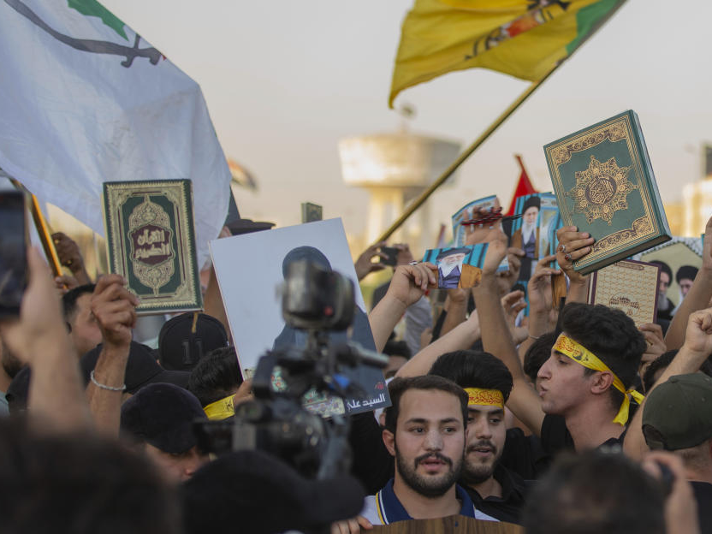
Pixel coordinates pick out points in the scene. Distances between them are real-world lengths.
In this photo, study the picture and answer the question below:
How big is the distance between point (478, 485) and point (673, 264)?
3837mm

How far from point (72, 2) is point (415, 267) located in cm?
341

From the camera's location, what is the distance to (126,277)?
15.7ft

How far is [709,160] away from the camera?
44.1 meters

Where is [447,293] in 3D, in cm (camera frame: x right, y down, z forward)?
(65, 19, 648)

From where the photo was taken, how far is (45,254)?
6321 millimetres

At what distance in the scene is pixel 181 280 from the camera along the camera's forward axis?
4819 millimetres

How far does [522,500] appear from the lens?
4035 millimetres

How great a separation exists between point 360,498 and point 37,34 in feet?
16.2

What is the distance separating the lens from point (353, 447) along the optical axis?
4.21m

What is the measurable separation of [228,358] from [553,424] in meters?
1.68

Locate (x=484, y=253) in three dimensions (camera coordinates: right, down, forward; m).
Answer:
(0.69, -0.07, 4.88)

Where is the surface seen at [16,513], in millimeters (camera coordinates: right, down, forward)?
(-438, 319, 1185)

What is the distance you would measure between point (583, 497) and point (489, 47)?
5.07 m

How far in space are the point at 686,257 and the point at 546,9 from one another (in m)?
2.46

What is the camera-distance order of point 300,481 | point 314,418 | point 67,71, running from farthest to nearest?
point 67,71 > point 314,418 > point 300,481

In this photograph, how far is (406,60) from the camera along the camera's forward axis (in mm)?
6344

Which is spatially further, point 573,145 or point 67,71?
point 67,71

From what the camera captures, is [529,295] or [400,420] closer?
[400,420]

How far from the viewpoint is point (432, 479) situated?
12.2ft

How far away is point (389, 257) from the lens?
638cm

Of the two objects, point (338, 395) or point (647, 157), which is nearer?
point (338, 395)

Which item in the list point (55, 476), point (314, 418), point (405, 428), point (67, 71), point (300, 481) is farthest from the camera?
point (67, 71)
